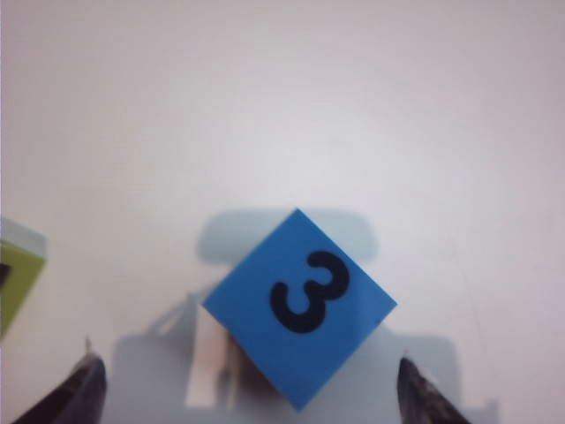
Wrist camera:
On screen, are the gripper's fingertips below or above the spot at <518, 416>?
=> above
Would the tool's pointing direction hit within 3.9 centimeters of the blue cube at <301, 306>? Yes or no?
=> yes
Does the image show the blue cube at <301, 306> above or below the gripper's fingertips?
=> above
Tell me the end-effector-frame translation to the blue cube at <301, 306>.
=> right 1.3 centimeters, down 2.2 centimeters, forward 4.1 centimeters
